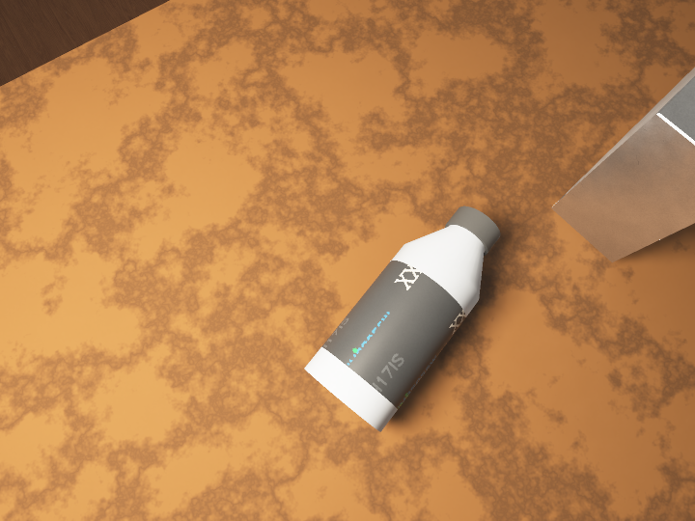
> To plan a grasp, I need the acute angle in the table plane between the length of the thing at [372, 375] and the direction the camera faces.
About 39 degrees.
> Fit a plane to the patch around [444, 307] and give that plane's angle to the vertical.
About 61 degrees.
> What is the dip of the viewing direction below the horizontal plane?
About 75 degrees.
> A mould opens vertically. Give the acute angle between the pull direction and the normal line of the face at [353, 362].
About 15 degrees.
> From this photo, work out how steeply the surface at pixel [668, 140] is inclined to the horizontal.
About 90 degrees.
